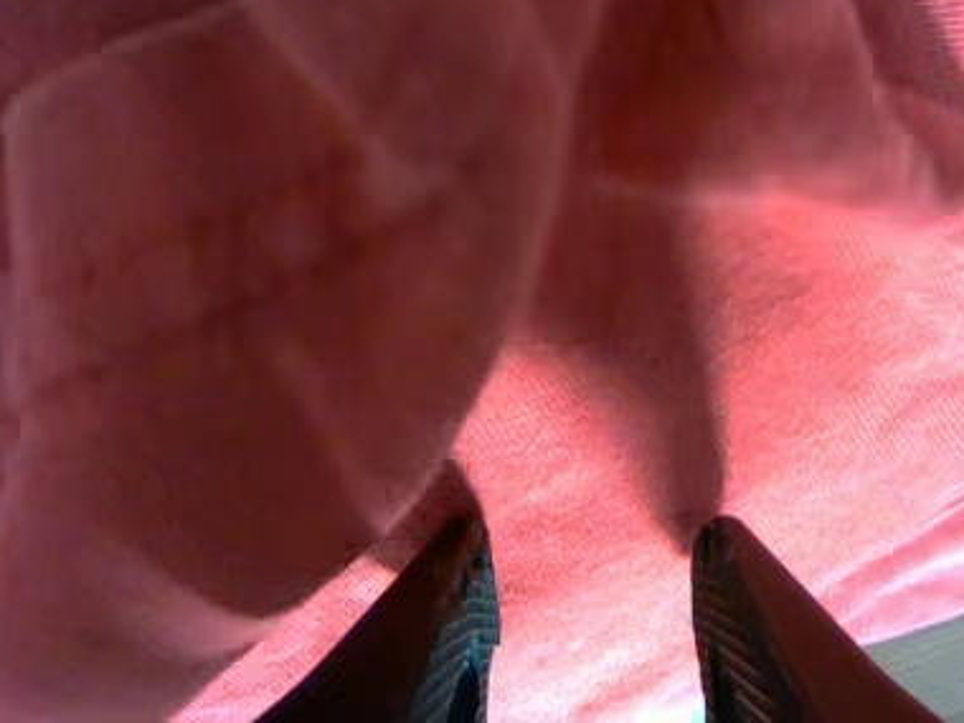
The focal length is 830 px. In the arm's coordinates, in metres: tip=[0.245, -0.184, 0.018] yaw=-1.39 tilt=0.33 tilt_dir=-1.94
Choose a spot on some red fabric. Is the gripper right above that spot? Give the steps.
Red fabric: pixel (693, 166)
Where the gripper would land: (555, 465)
Gap right in the image ≈ 0.015 m
Gap up in the image ≈ 0.043 m
Image right, in the arm's axes = (cos(yaw), sin(yaw)) = (cos(-1.39), sin(-1.39)) = (0.180, -0.984)
Image up, in the arm's axes = (-sin(yaw), cos(yaw)) = (0.984, 0.180)
Move = gap right * image right + gap up * image up = 0.015 * (0.180, -0.984) + 0.043 * (0.984, 0.180) = (0.045, -0.007) m
Goal = tip + move = (0.245, -0.184) + (0.045, -0.007) = (0.290, -0.191) m
Distance to move = sqrt(0.045^2 + (-0.007)^2) = 0.046 m
Lined up (within 0.02 m)? 0.046 >= 0.02, so no
